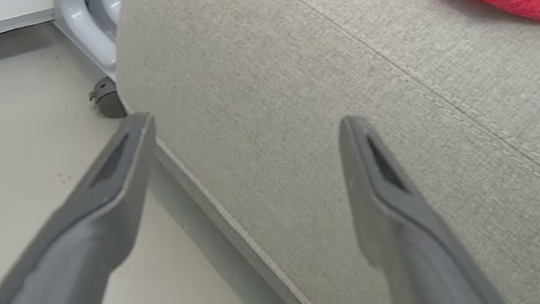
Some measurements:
Weighing the surface at (436, 239) against the surface at (344, 290) for camera distance, the nearer is the surface at (436, 239).
Measured from the camera, the surface at (27, 64) is 674 mm away.
Measured point to point, the surface at (59, 22) and the surface at (509, 240) are 641 mm apart.
In the real scene, the surface at (27, 64) and the surface at (436, 239) are separated by 734 mm, point to point.
The depth of the surface at (59, 22) is 660 mm.
When the surface at (224, 244) and the surface at (218, 115) are compared by distance to the camera, the closer is the surface at (218, 115).
